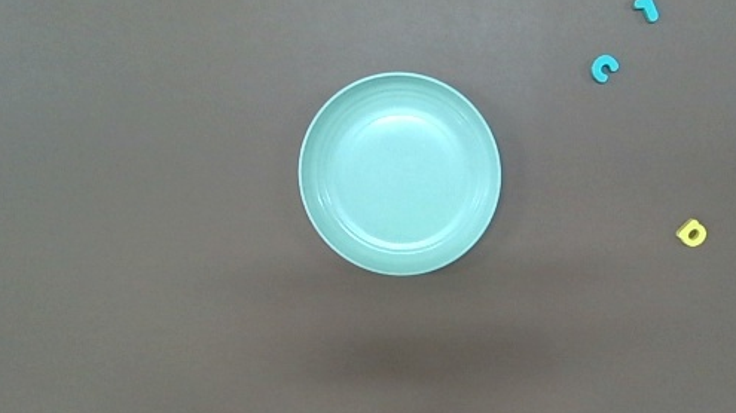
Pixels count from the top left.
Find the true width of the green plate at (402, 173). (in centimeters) approx. 19.9 centimeters
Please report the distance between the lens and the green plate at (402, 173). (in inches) approx. 22.8 inches
